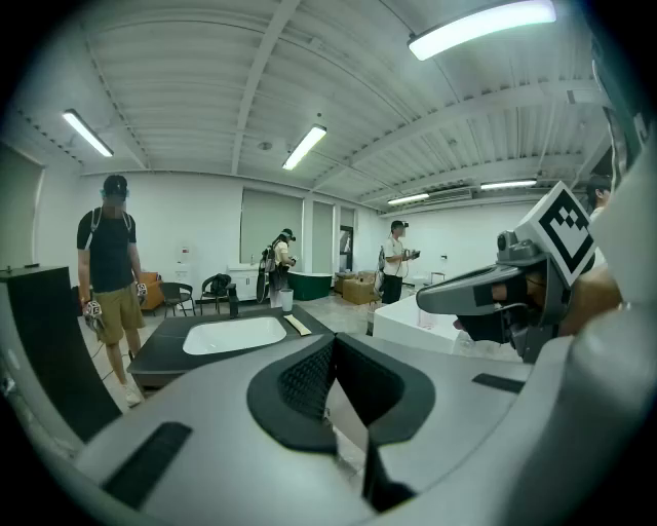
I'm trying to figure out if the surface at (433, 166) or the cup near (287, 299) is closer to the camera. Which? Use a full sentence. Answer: Of the cup near (287, 299) and the surface at (433, 166), the one nearer the lens is the cup near (287, 299).
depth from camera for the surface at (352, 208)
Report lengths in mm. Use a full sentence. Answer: In this image, the depth of the surface at (352, 208) is roughly 4993 millimetres.
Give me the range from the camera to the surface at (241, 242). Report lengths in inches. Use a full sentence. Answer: Looking through the camera, the surface at (241, 242) is about 126.5 inches away.
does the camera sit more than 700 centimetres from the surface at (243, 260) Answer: No.
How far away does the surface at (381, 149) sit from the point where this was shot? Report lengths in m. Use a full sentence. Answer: The surface at (381, 149) appears at a camera distance of 2.050 metres.
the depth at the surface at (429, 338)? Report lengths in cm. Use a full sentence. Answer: The estimated depth of the surface at (429, 338) from the camera is 97.3 centimetres.
